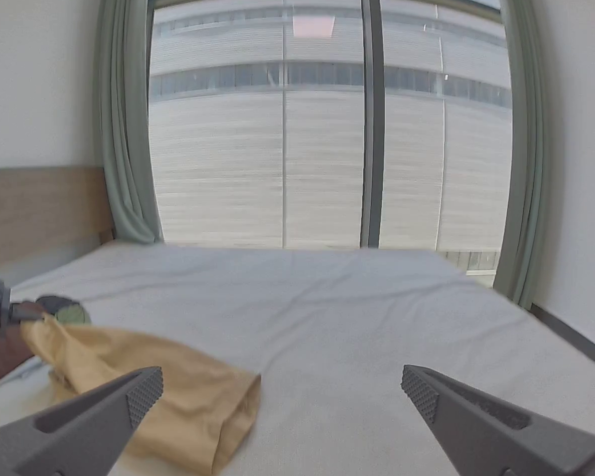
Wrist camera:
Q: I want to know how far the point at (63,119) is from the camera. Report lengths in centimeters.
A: That's 101.2 cm.
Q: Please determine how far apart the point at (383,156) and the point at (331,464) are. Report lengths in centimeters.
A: About 139.1 cm, straight-line.
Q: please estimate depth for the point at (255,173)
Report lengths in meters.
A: 1.507 m from the camera.
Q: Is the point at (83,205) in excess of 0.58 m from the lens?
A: Yes.
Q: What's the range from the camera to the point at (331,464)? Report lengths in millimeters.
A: 296 mm.
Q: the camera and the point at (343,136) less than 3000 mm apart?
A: Yes.
